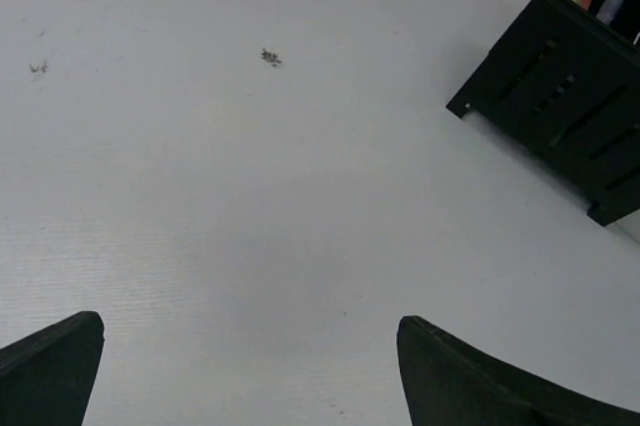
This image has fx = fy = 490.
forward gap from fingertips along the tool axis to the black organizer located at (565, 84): 11.1 inches
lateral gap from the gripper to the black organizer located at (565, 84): right 9.7 inches
